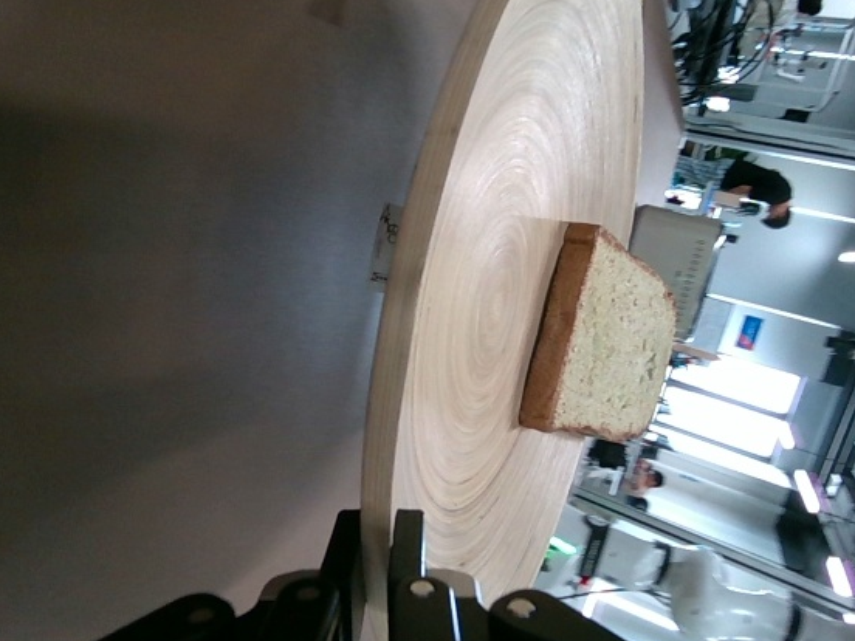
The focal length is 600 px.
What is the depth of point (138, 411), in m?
0.216
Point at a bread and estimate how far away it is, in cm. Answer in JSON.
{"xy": [598, 333], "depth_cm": 30.4}
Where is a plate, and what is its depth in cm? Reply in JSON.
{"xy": [491, 250], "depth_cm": 23.1}
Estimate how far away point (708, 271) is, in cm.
115.2
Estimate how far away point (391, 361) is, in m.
0.138
